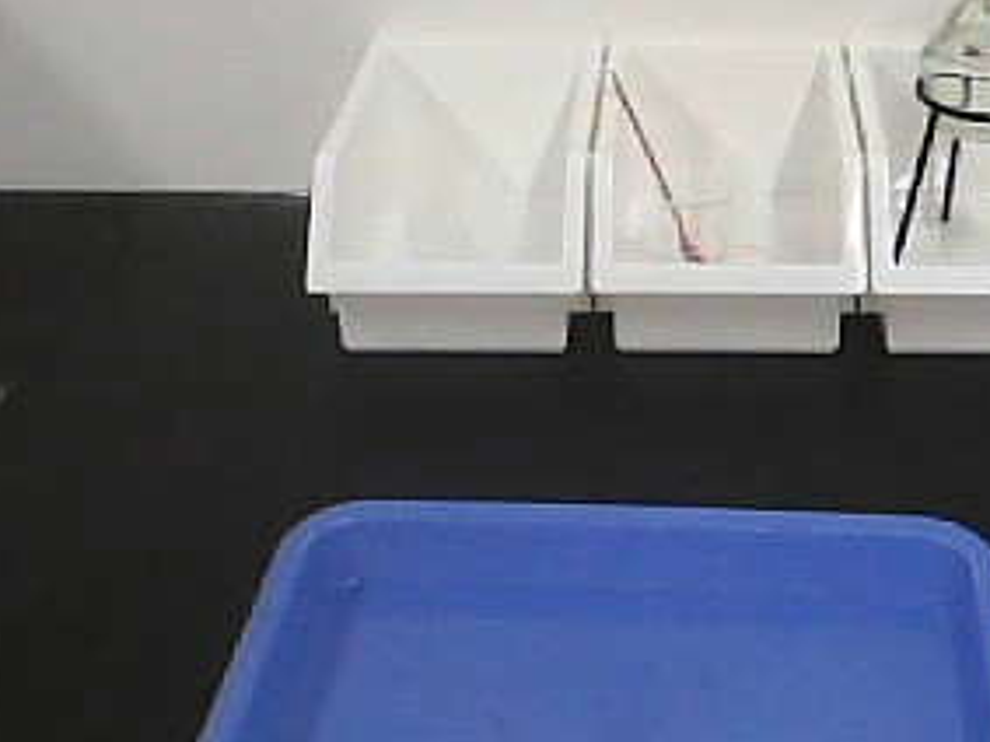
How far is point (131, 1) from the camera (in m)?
1.132
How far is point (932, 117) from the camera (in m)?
1.141
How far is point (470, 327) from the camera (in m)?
0.987
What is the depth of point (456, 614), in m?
0.798
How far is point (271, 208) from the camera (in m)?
1.178
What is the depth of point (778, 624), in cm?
78.9
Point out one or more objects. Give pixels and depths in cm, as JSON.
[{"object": "glass flask", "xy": [988, 68], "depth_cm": 101.8}, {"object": "small clear beaker in bin", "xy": [669, 222], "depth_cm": 111.4}, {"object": "blue plastic tray", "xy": [495, 740], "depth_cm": 72.5}]
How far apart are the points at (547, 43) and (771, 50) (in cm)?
14.8
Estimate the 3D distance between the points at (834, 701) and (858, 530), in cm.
8.9
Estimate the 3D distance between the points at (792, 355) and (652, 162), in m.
0.210
